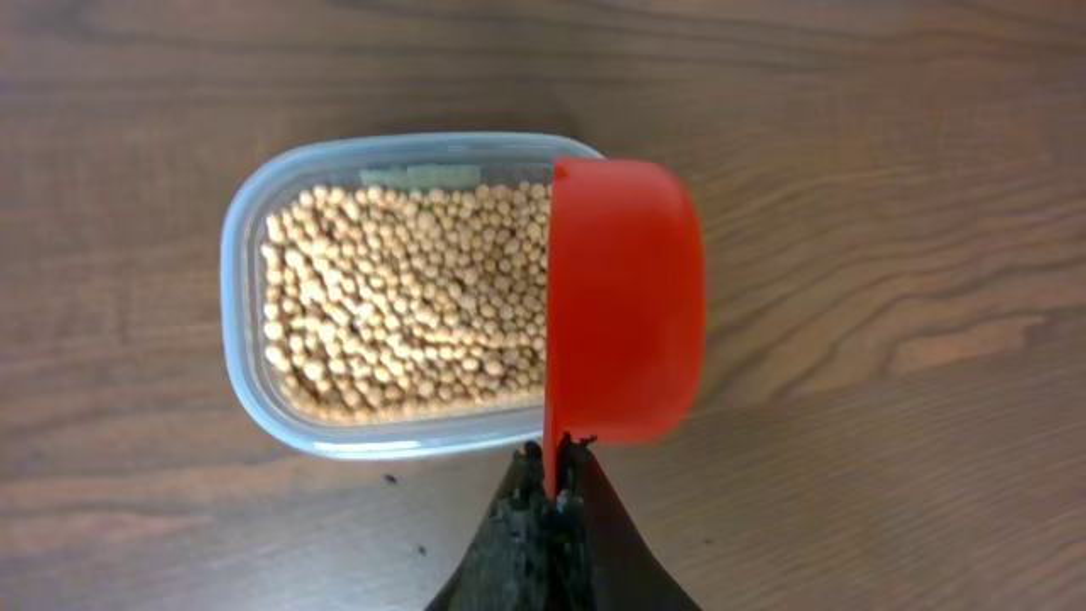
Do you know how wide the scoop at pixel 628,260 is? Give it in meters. 0.028 m
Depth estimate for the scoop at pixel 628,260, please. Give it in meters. 0.095 m
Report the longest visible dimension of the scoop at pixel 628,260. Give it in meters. 0.053 m
